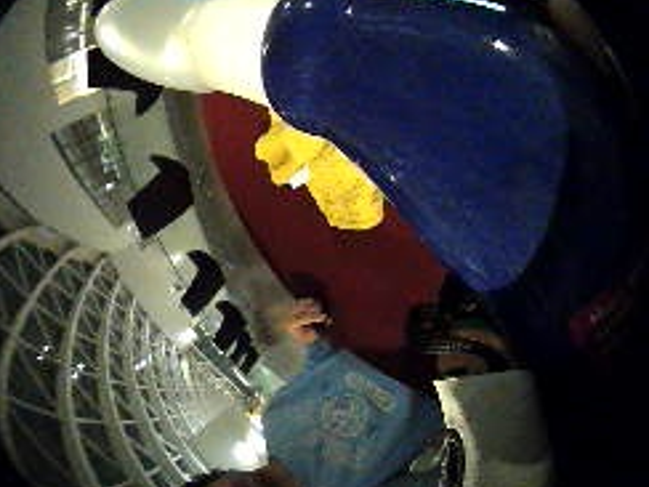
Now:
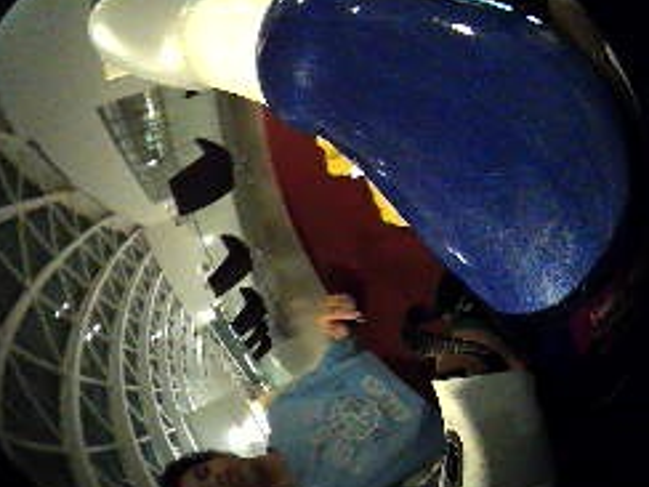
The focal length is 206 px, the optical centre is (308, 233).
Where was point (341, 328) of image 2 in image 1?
[312, 331]
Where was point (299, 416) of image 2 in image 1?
[292, 421]
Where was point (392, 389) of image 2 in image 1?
[375, 382]
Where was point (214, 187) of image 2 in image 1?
[173, 205]
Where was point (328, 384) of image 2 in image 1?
[313, 386]
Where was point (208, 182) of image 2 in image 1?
[167, 200]
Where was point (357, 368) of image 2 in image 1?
[338, 366]
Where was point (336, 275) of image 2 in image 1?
[298, 282]
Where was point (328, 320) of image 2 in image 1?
[298, 327]
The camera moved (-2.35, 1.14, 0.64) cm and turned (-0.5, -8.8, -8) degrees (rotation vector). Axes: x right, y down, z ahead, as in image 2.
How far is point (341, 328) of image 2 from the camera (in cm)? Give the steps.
In image 1: (312, 331)
Lens distortion: too large to triangulate
Estimated depth ≈ 34.7 cm
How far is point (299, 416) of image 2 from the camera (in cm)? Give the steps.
In image 1: (292, 421)
Lens distortion: too large to triangulate
Estimated depth ≈ 41.8 cm
